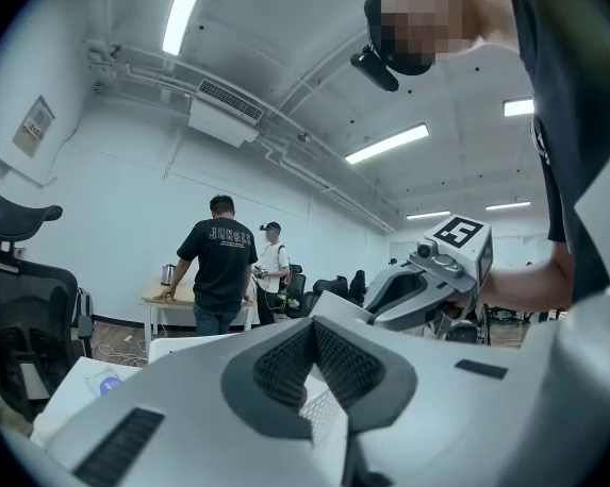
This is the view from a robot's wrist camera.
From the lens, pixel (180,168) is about 1.9 meters away.
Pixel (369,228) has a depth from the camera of 5.3 meters.
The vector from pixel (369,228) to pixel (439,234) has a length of 5.6 meters.
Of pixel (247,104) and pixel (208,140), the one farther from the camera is pixel (208,140).
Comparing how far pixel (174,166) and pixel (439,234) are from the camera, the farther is pixel (174,166).
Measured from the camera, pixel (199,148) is 2.1 meters away.
